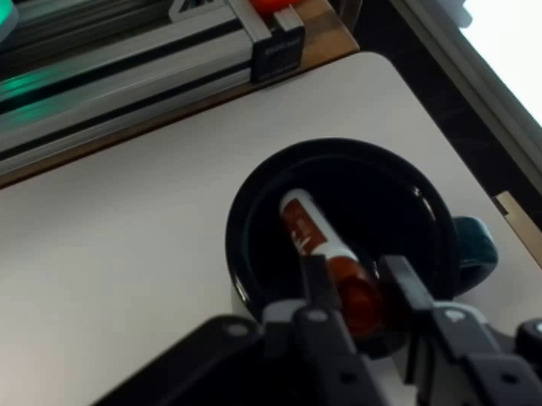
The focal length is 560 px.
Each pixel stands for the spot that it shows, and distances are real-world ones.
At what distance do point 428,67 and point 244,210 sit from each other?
4.325ft

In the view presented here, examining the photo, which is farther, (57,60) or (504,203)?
(504,203)

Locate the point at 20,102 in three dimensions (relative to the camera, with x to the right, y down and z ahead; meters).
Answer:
(-0.148, -0.059, 0.326)

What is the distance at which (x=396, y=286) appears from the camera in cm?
15.1

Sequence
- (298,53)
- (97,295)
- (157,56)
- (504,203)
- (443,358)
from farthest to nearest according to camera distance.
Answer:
(504,203)
(298,53)
(157,56)
(97,295)
(443,358)

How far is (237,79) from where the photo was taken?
0.380 metres

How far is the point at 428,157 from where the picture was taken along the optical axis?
1.231 ft

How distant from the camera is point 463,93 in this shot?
1396mm

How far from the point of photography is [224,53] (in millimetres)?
354

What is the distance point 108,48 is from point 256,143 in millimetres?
110

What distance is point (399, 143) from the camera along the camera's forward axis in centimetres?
37.8

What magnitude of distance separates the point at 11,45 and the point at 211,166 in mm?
154

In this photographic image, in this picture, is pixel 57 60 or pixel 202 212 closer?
pixel 202 212

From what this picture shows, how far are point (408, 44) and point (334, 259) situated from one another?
4.636 ft

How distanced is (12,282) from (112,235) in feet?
0.204

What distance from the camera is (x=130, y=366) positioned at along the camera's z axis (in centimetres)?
29.9

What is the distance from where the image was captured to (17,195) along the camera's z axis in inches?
13.33

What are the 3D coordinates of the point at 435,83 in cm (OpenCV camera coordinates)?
(41.1, -29.8, 142.9)

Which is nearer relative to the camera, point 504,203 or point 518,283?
point 518,283

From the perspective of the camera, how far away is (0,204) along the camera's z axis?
0.335 m

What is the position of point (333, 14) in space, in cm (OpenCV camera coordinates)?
(4.6, -14.1, 42.5)

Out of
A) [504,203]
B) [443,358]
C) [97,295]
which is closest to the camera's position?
[443,358]

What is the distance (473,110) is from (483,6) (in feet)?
0.790
